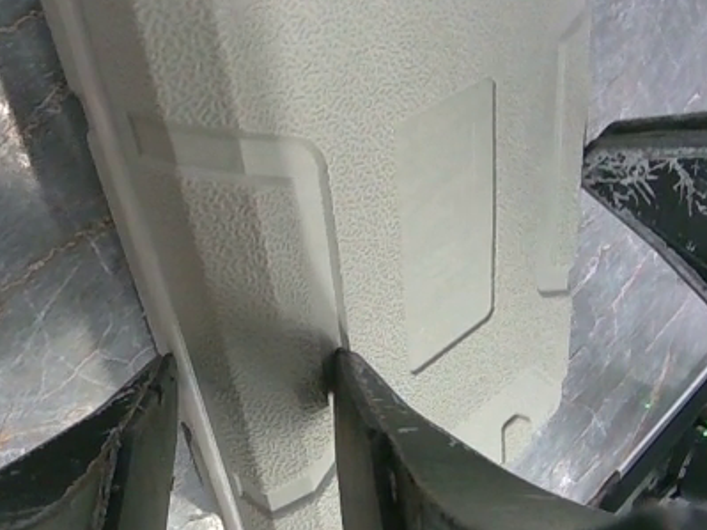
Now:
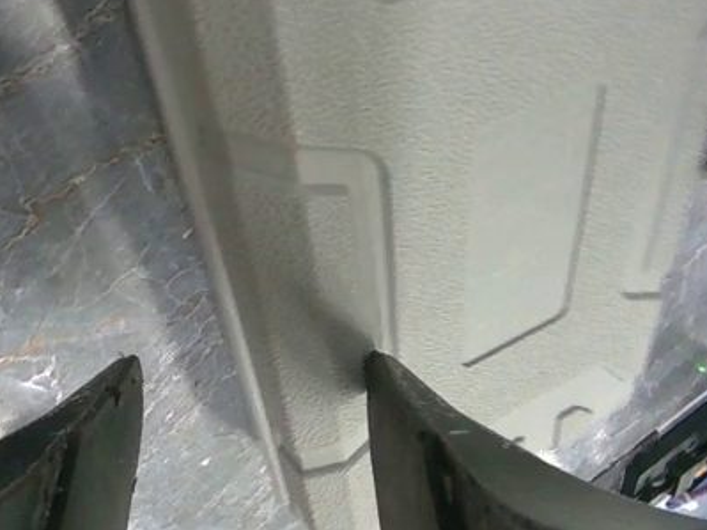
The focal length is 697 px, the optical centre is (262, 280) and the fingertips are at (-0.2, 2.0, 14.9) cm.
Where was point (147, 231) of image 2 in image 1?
[108, 311]
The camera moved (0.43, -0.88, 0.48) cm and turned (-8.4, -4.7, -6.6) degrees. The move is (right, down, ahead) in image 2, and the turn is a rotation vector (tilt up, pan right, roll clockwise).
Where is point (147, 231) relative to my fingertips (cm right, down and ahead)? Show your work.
Match in image 1: (108, 311)
Lens distortion: small
Corrected for the turn = (108, 311) rotated by (8.4, 4.7, 6.6) degrees = (170, 194)
Parallax in y = 194 - 231 = -37 px
Pixels from centre = 194 - 280 = -86 px
Depth = (focal length · move down - pixels from centre · move ahead) / parallax = (697 · (-0.88) - (-86) · 0.48) / (-37) = (-613.36 - (-41.28)) / (-37) = -572.08 / (-37) = 15.5 cm
Right of the camera = (x - centre x) · depth / focal length = (147 - 262) · 15.5 / 697 = -2.6 cm
Down from the camera = (y - centre y) · depth / focal length = (231 - 280) · 15.5 / 697 = -1.1 cm
Offset = (right, down, depth) - fingertips = (-2.6, -1.1, 15.5) - (-0.2, 2.0, 14.9) = (-2.4, -3.1, 0.6) cm
Between the fingers? no
